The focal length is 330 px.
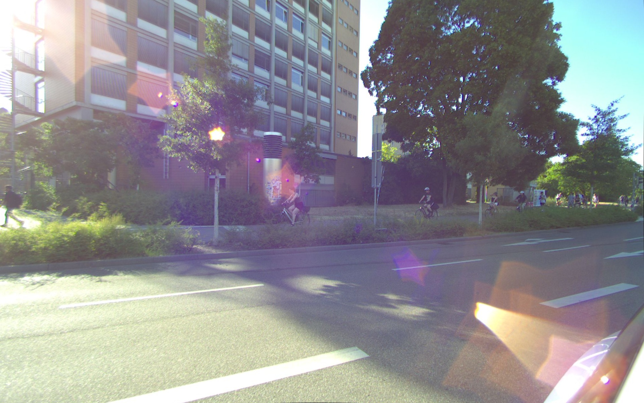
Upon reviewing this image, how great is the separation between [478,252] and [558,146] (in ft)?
74.9

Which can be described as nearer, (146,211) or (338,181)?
(146,211)

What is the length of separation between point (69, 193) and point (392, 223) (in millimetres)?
21147

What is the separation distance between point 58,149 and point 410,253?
25203mm

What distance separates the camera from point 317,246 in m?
9.88

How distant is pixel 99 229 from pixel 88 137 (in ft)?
60.1

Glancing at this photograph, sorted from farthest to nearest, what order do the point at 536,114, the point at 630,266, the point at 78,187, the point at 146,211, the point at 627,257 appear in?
the point at 536,114
the point at 78,187
the point at 146,211
the point at 627,257
the point at 630,266

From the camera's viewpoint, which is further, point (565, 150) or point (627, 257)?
point (565, 150)

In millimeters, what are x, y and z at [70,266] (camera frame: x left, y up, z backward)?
(5377, -1443, -7245)

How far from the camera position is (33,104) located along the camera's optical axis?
3171 centimetres

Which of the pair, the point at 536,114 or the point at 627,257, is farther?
the point at 536,114

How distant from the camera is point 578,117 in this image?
24.4 metres

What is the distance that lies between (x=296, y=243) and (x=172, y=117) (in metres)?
4.85

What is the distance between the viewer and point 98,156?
73.7 feet

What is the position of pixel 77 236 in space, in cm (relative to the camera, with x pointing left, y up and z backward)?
(555, -86, -770)

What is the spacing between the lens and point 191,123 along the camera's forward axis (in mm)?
8803

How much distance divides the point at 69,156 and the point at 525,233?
88.0 ft

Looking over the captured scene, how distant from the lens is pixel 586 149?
19886mm

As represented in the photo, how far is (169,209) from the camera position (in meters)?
14.6

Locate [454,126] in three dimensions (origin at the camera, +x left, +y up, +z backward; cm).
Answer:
(-918, 459, -2240)

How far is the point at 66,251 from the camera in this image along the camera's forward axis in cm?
734

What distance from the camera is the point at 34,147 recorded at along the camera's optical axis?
77.4ft

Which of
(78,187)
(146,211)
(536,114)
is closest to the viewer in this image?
(146,211)
